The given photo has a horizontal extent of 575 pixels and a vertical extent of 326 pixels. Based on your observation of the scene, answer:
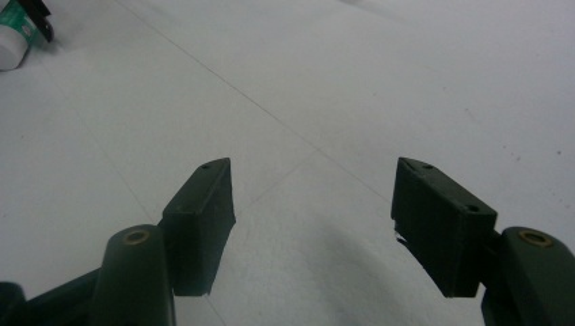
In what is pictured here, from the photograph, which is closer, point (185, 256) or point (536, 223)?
point (185, 256)

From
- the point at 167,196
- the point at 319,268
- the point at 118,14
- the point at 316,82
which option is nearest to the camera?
the point at 319,268

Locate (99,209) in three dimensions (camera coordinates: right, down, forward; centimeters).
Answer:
(-10.1, 2.6, 15.8)

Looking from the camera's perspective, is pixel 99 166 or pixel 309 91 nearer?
pixel 99 166

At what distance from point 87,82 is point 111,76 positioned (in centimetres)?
1.8

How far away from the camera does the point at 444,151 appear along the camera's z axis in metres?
0.168

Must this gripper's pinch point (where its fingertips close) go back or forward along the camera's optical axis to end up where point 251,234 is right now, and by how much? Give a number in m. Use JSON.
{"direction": "forward", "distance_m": 0.033}

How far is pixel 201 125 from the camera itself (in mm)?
192

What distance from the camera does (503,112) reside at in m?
0.183

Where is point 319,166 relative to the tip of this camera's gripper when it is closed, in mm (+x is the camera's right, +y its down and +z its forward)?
(10, -4, 55)

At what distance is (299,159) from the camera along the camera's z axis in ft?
0.561

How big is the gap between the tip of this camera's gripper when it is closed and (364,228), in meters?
0.050

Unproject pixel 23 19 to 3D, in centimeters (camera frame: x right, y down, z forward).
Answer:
(-22.7, -12.3, 25.3)

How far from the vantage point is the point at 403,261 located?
0.438ft

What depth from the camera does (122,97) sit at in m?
0.213

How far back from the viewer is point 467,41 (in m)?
0.230

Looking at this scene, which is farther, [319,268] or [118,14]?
[118,14]

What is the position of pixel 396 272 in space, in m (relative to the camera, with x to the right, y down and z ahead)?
(0.049, 0.049, 0.131)

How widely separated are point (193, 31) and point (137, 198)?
16.9 centimetres

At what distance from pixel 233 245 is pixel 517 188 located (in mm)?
148

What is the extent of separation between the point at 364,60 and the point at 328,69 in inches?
1.15

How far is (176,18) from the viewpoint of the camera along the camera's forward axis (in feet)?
0.910

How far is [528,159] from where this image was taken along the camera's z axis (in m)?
0.161

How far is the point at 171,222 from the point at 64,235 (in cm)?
12.3

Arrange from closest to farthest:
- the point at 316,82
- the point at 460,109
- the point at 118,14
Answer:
the point at 460,109
the point at 316,82
the point at 118,14

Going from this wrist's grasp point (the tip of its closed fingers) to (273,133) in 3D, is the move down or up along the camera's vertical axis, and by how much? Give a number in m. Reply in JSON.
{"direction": "up", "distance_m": 0.024}
